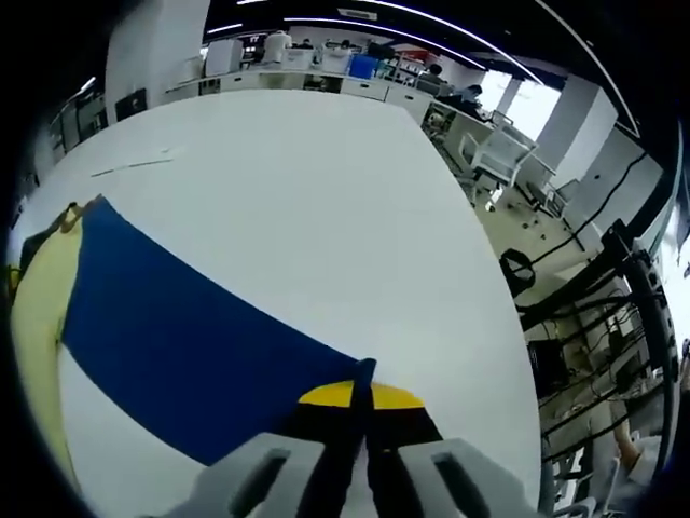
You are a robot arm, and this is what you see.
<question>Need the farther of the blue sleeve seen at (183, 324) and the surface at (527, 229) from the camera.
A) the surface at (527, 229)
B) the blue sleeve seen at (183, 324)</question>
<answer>A)</answer>
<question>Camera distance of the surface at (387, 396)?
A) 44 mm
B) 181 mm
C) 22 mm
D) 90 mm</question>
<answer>D)</answer>
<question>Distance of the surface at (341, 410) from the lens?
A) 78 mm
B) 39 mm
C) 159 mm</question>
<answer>A)</answer>
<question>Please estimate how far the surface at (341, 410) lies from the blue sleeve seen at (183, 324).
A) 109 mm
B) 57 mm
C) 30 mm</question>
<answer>A)</answer>
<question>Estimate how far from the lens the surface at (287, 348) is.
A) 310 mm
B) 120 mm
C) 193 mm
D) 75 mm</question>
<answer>B)</answer>
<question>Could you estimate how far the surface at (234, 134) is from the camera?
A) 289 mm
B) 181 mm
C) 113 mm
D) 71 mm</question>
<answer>A)</answer>
